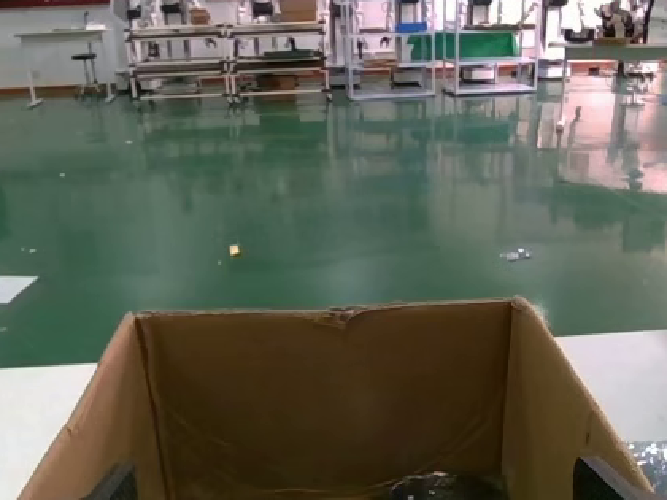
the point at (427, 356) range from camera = 0.418 m.
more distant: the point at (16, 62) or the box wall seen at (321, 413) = The point at (16, 62).
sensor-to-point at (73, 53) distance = 6.291 m.
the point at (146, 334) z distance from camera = 0.404 m.
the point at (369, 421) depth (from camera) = 0.434 m.
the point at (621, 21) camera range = 4.411 m.
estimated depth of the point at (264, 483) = 0.440 m.
